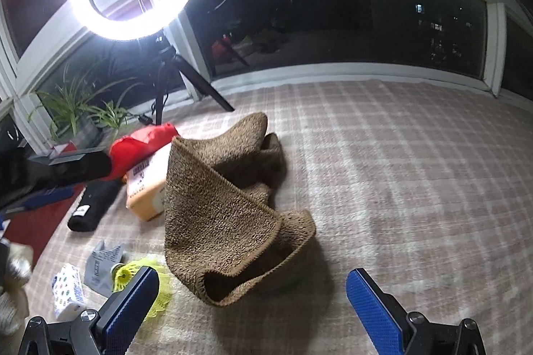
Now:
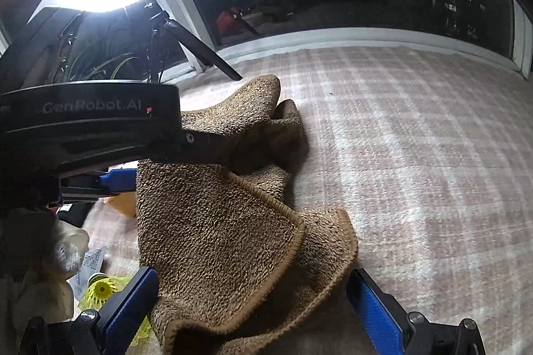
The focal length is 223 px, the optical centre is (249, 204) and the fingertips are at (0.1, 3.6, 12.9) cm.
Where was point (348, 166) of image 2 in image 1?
[314, 183]
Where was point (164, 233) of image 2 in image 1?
[187, 220]
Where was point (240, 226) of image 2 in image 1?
[240, 219]
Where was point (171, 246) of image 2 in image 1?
[191, 230]
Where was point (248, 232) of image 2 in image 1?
[245, 223]
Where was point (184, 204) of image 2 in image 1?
[202, 203]
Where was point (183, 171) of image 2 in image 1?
[203, 181]
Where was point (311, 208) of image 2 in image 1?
[287, 211]
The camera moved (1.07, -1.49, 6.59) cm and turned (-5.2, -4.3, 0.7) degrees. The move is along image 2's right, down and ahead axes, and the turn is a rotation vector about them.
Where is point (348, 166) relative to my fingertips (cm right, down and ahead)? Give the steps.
Match in image 1: (314, 183)
Lens distortion: too large to triangulate
Depth by eye ~ 15.8 cm
Right of the camera ~ 7.7 cm
Down from the camera ~ -2.9 cm
Offset = (right, down, depth) - fingertips = (7.7, -2.9, 15.8) - (0.1, 3.6, 12.9) = (7.6, -6.5, 2.9) cm
Would the fingertips close on that exact spot? no
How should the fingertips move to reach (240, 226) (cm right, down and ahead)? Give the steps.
Match in image 1: (240, 219)
Lens distortion: small
Without the rotation = (240, 219) rotated by (5.2, 4.3, -0.7) degrees = (257, 199)
Shift in y = 199 - 226 = -27 px
Pixels from centre = 199 - 204 = -5 px
Depth = (focal length * move down - pixels from centre * move ahead) / shift = (223 * (-1.49) - (-5) * 6.59) / (-27) = (-332.27 - (-32.95)) / (-27) = -299.32 / (-27) = 11.1 cm
Right of the camera = (x - centre x) * depth / focal length = (240 - 249) * 11.1 / 223 = -0.4 cm
Down from the camera = (y - centre y) * depth / focal length = (226 - 204) * 11.1 / 223 = 1.1 cm
Offset = (right, down, depth) - fingertips = (-0.4, 1.1, 11.1) - (0.1, 3.6, 12.9) = (-0.5, -2.5, -1.8) cm
Would the fingertips close on that exact spot? no
